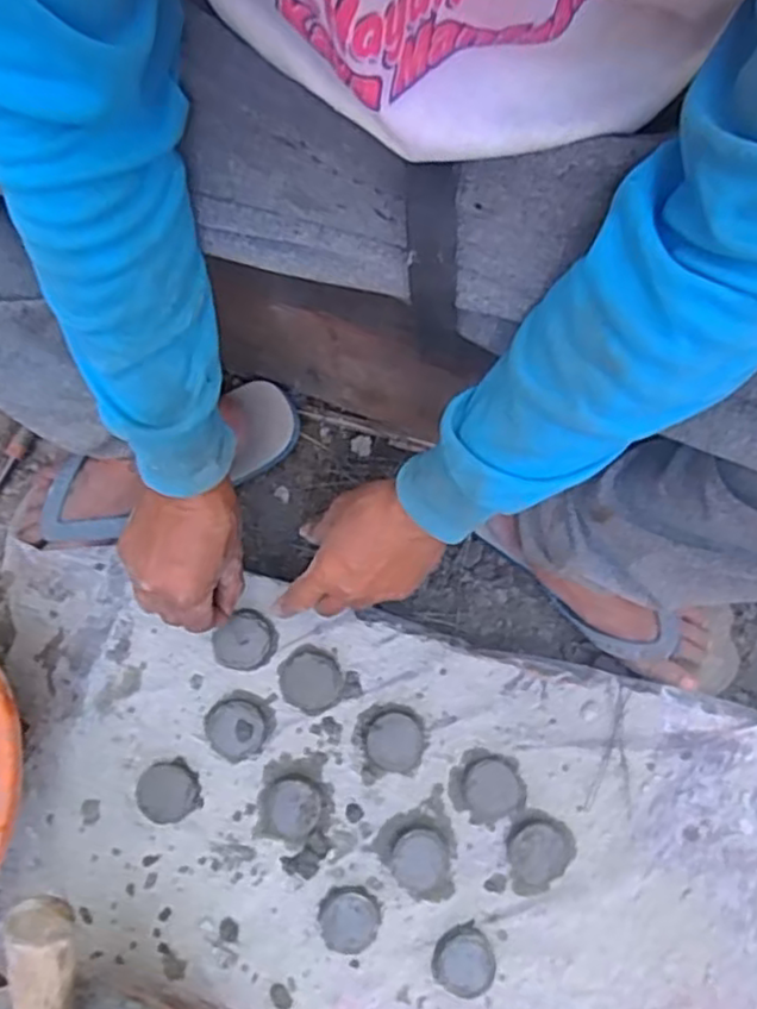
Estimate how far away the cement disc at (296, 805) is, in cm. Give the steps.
Edges: (293, 776), (293, 842)
Actual size ≈ 5.0 cm
Size in pixels = 842 − 776 = 66 px
Focal length ≈ 780 px
Depth = focal length × actual size / size in pixels = 780 × 5.0 / 66 = 59.1 cm
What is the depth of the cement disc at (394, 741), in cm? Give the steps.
Edges: (394, 709), (394, 772)
Actual size ≈ 4.9 cm
Size in pixels = 772 − 709 = 63 px
Depth = focal length × actual size / size in pixels = 780 × 4.9 / 63 = 60.7 cm
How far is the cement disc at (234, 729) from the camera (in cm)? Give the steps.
Edges: (203, 727), (272, 727)
Actual size ≈ 5.3 cm
Size in pixels = 272 − 203 = 69 px
Depth = focal length × actual size / size in pixels = 780 × 5.3 / 69 = 59.9 cm
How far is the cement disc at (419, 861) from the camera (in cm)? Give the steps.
Edges: (419, 827), (419, 895)
Actual size ≈ 5.1 cm
Size in pixels = 895 − 827 = 68 px
Depth = focal length × actual size / size in pixels = 780 × 5.1 / 68 = 58.5 cm
